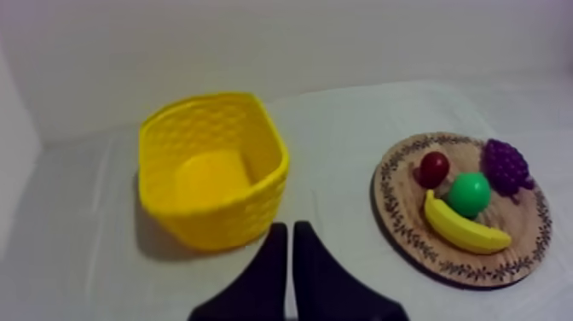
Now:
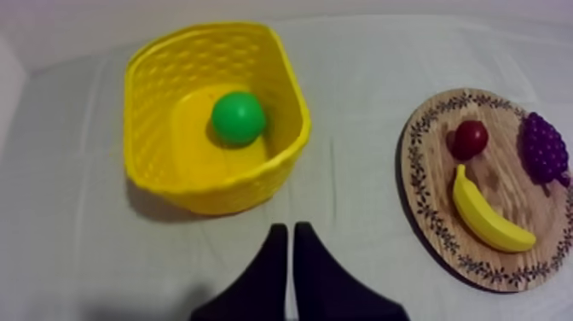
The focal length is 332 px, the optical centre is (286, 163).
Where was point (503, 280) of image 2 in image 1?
[487, 276]
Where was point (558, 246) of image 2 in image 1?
[537, 241]
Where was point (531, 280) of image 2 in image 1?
[515, 273]
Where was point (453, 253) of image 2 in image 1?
[433, 261]
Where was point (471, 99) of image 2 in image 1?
[433, 140]
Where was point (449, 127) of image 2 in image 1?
[415, 164]
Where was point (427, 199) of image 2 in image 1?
[402, 220]
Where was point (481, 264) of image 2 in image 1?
[462, 266]
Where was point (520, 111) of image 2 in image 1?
[479, 142]
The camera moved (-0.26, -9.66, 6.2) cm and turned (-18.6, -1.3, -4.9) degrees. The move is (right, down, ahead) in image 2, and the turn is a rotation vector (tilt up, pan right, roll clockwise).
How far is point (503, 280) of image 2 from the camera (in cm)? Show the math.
Match in image 1: (487, 276)
Lens distortion: too large to triangulate
Estimated depth ≈ 33.5 cm
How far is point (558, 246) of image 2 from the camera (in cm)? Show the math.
Match in image 1: (537, 241)
Lens distortion: too large to triangulate
Estimated depth ≈ 34.9 cm
